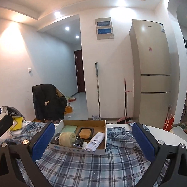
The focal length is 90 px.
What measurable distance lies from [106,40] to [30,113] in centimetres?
221.2

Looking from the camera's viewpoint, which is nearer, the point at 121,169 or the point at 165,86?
the point at 121,169

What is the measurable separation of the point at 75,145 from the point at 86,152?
0.052m

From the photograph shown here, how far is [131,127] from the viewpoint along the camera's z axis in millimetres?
433

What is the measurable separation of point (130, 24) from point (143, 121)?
175.8cm

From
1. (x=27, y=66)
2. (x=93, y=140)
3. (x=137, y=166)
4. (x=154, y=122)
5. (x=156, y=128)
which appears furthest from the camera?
(x=27, y=66)

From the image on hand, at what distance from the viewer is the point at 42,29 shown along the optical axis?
5.593 feet

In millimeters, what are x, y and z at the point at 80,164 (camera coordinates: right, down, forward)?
(-46, 242, 241)

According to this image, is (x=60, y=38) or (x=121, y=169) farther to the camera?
(x=60, y=38)

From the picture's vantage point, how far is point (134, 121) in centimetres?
148.8

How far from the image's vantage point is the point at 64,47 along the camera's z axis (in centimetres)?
329.8

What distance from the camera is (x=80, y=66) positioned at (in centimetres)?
429.8

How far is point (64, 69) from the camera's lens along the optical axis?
333.0 centimetres

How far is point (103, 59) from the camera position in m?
1.586

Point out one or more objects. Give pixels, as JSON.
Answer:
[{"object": "white round table", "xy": [181, 140]}]

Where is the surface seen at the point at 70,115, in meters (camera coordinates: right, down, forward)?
(-0.598, 0.554, 2.253)

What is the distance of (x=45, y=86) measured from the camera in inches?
56.59

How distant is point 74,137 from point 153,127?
39.6 centimetres
